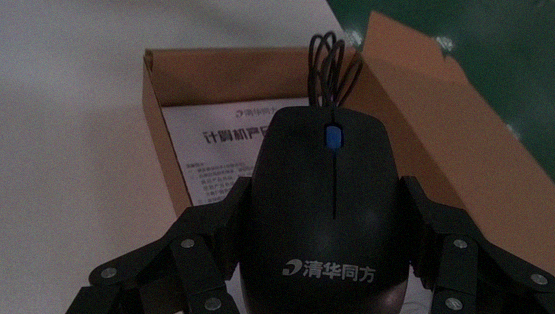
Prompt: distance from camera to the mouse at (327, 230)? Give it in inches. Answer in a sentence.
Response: The image puts the mouse at (327, 230) at a depth of 4.9 inches.

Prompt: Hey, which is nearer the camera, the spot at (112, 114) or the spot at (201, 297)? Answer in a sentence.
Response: Comparing how far the spot at (112, 114) and the spot at (201, 297) are from the camera, the nearer is the spot at (201, 297).

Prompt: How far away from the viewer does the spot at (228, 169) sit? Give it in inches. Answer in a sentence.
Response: From the lens, the spot at (228, 169) is about 11.2 inches away.

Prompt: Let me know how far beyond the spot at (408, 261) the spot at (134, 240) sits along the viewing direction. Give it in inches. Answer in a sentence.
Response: With the spot at (408, 261) set to zero depth, the spot at (134, 240) sits at 4.2 inches.

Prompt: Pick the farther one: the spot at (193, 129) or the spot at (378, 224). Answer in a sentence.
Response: Measured from the camera, the farther of the spot at (193, 129) and the spot at (378, 224) is the spot at (193, 129).

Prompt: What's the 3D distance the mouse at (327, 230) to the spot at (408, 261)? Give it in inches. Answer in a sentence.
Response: The mouse at (327, 230) and the spot at (408, 261) are 1.3 inches apart.

